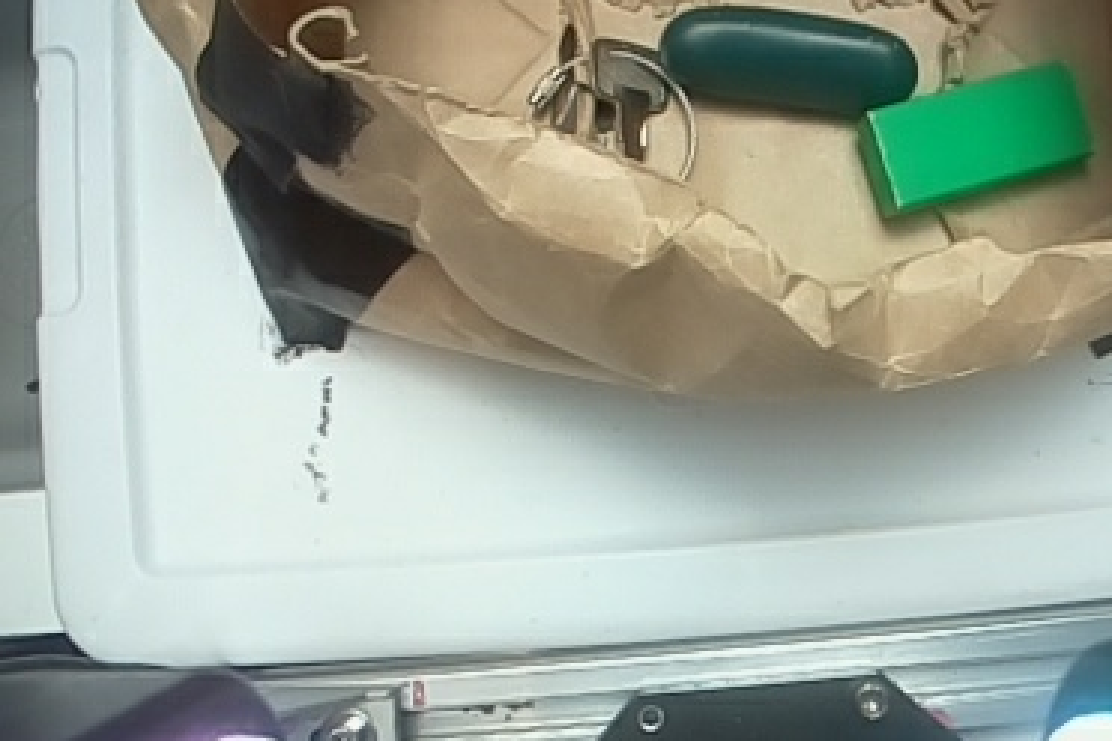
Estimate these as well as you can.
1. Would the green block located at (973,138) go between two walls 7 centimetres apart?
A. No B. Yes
B
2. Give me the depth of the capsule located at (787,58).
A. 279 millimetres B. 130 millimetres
A
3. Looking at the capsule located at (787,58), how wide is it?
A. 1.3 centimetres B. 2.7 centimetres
B
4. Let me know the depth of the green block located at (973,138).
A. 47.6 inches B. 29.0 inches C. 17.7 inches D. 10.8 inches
D
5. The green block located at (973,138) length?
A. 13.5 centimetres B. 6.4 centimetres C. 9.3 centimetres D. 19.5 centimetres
B
